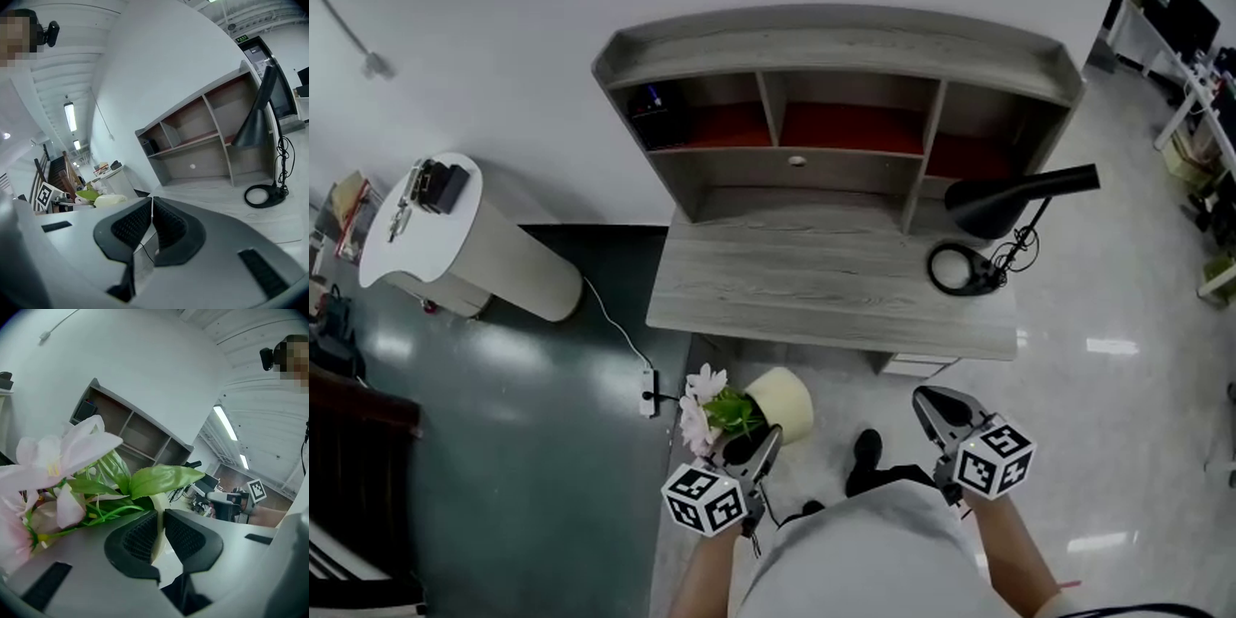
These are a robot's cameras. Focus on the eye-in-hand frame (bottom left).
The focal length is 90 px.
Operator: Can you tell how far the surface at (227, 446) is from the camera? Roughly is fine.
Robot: 3.09 m
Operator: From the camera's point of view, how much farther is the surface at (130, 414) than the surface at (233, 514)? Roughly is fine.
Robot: 0.30 m
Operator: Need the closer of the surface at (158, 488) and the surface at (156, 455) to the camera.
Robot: The surface at (158, 488)
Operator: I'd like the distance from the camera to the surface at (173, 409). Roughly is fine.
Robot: 0.73 m
